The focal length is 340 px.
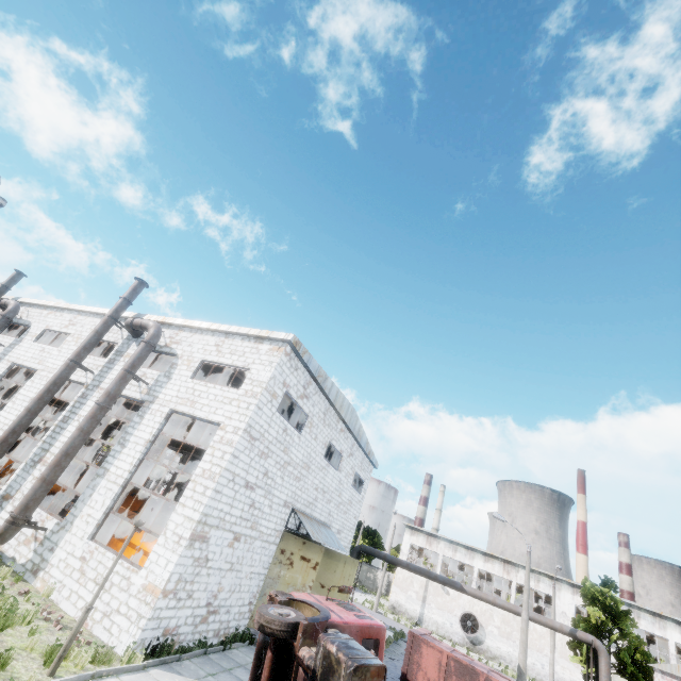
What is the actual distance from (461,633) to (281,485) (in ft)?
124

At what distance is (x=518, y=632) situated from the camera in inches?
1447

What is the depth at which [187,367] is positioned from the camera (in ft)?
51.7

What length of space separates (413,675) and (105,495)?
12.2 meters

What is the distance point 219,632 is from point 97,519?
637 centimetres

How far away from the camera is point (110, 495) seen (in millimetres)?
12891

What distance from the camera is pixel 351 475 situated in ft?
80.2

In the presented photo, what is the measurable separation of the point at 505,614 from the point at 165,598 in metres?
42.7

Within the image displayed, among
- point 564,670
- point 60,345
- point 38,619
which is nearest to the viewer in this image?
point 38,619

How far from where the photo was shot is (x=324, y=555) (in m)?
20.7

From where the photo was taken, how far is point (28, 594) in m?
10.9

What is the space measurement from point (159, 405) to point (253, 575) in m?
8.41

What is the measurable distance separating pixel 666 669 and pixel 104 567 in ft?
89.7

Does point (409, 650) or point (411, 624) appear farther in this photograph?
point (411, 624)

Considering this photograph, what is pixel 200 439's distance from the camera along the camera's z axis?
33.9m

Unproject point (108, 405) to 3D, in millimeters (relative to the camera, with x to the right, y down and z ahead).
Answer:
(-9746, 2743, 14273)

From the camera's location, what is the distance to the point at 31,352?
20.2 metres

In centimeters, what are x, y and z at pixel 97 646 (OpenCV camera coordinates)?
(-634, 798, 888)

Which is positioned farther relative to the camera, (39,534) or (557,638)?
(557,638)

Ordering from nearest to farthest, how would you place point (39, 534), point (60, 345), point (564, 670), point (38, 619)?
point (38, 619) → point (39, 534) → point (60, 345) → point (564, 670)

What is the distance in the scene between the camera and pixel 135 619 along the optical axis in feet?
33.2

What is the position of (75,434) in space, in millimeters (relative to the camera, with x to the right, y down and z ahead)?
(-10538, 3738, 13516)

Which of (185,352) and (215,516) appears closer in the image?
(215,516)
